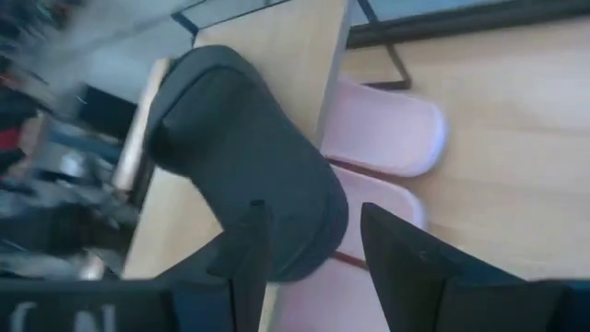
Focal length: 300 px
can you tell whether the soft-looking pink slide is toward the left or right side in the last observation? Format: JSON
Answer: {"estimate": "right"}
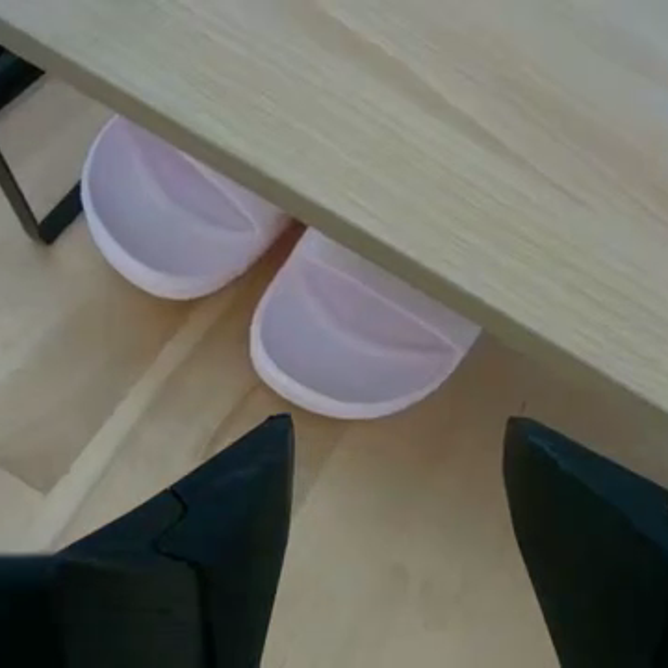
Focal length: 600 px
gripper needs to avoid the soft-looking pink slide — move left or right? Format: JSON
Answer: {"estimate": "right"}
